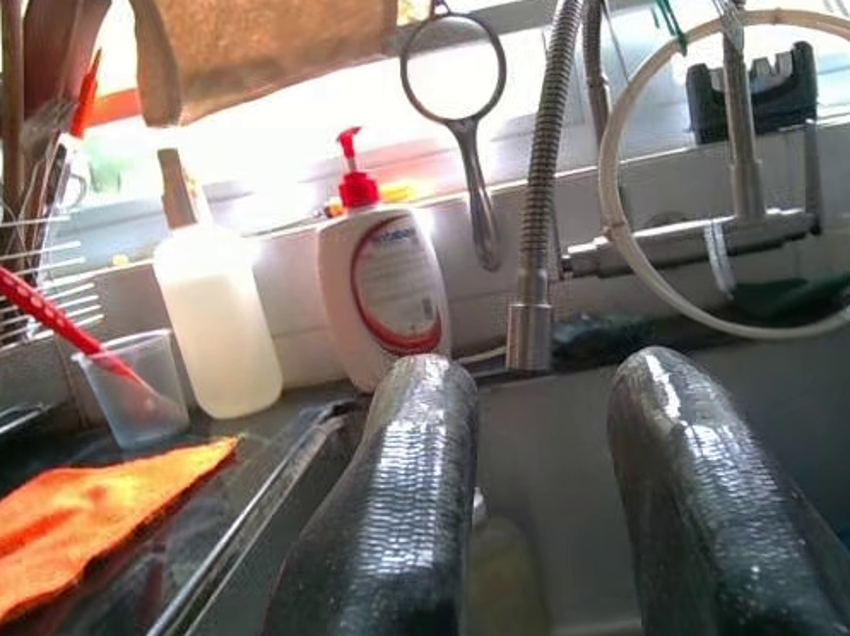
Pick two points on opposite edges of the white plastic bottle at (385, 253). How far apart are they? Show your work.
True size: about 8.5 cm
Edges: (318, 270), (430, 242)
Size in the image = sqrt((430 - 318)^2 + (270 - 242)^2) = 115 px
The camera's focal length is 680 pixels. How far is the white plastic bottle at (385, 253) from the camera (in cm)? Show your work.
Distance from the camera = focal length * true size / size in the image = 680 * 8.5 / 115 = 50.3 cm
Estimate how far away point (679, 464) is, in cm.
7.0
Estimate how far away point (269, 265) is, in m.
0.543
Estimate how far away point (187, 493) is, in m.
0.385
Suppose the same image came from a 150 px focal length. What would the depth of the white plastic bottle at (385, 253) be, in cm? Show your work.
Distance from the camera = focal length * true size / size in the image = 150 * 8.5 / 115 = 11.1 cm
